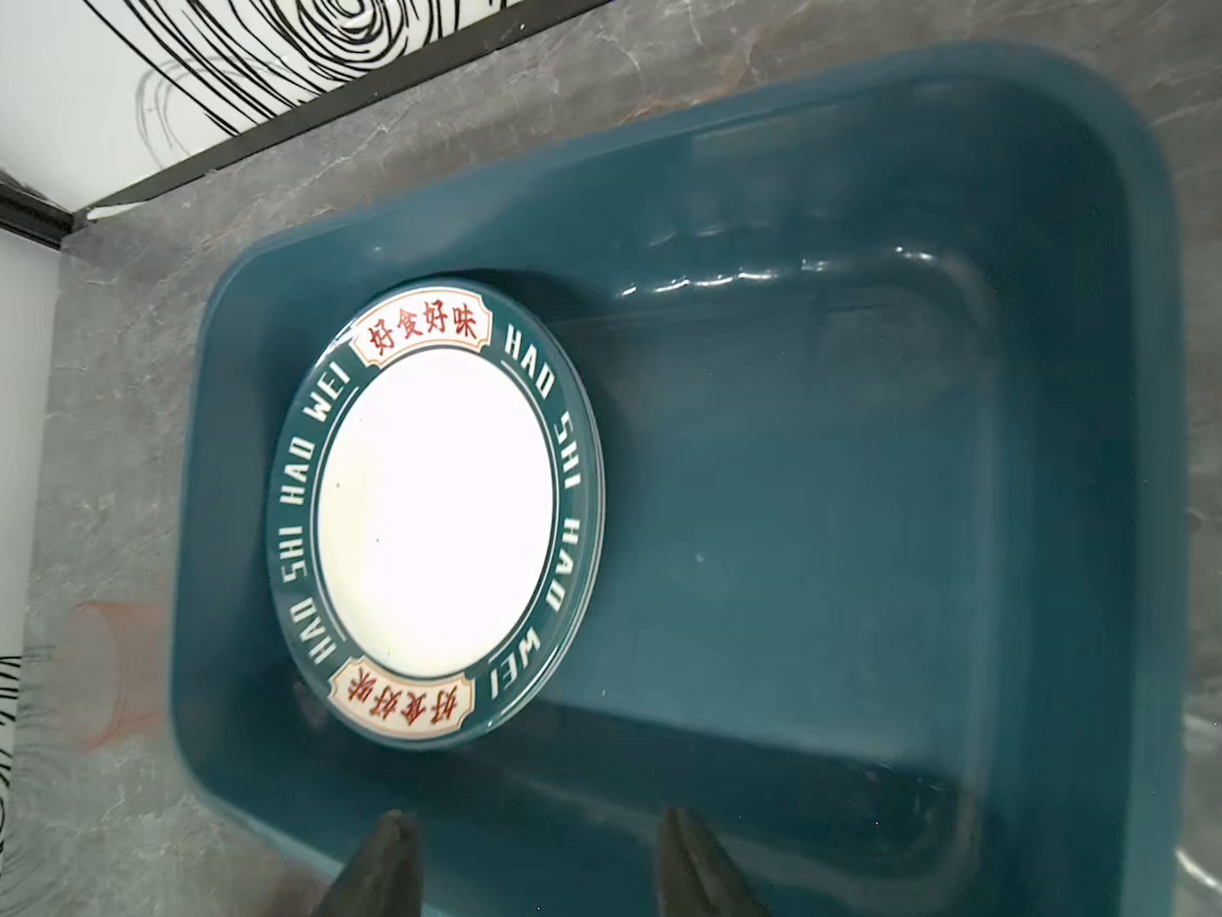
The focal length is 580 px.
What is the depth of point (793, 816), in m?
0.207
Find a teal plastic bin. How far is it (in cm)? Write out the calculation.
Pixel: (847, 276)
Endpoints: (181, 535), (1183, 535)
Size in pixels = 1183 - 181 = 1002 px
Real size ≈ 35.4 cm
Distance = focal length · real size / size in pixels = 580 · 35.4 / 1002 = 20.5 cm
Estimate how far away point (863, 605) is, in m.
0.200
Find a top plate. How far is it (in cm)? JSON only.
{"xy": [436, 479], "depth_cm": 28.3}
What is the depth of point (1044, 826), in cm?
15.3
